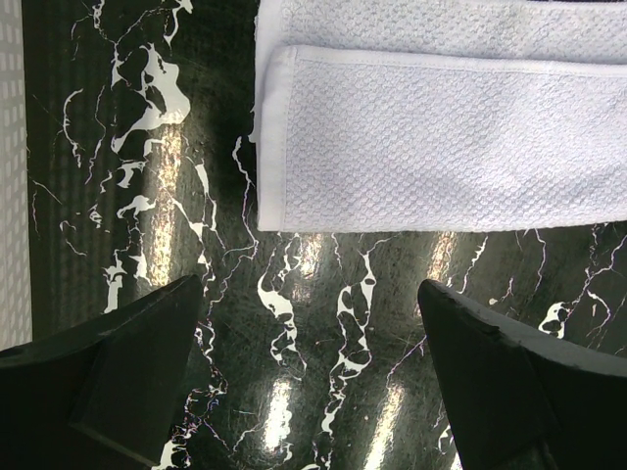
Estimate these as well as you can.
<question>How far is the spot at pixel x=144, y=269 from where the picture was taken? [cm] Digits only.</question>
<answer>23.1</answer>
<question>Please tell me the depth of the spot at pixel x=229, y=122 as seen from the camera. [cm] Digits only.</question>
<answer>20.9</answer>
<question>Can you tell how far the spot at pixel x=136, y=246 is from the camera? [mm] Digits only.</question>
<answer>225</answer>
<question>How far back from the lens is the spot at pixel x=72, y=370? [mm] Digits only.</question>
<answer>71</answer>
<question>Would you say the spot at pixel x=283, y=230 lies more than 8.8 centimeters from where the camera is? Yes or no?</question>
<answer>yes</answer>
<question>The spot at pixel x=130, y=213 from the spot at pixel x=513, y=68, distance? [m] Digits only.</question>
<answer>0.231</answer>
